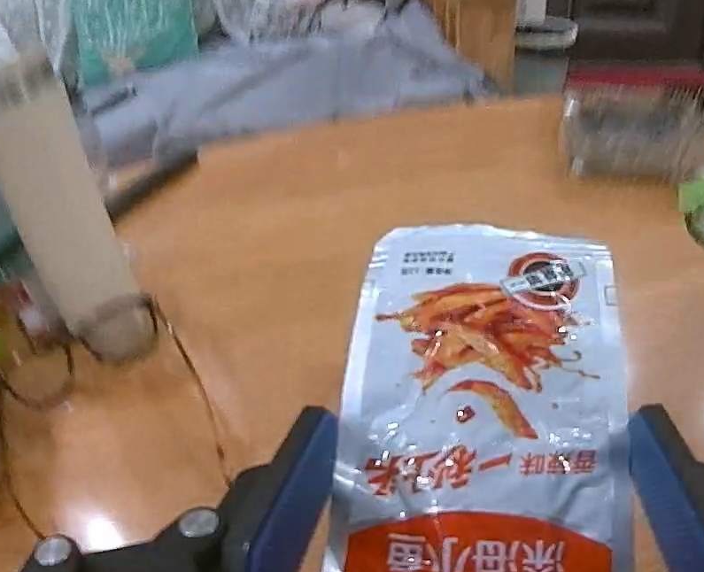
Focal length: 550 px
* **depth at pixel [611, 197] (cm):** 42.5
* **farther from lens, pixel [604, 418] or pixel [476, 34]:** pixel [476, 34]
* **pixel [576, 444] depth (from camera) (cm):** 10.7
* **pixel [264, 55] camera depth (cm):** 126.0
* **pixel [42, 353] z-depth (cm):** 37.1
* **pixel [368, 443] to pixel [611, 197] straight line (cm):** 39.3
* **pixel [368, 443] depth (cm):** 11.8
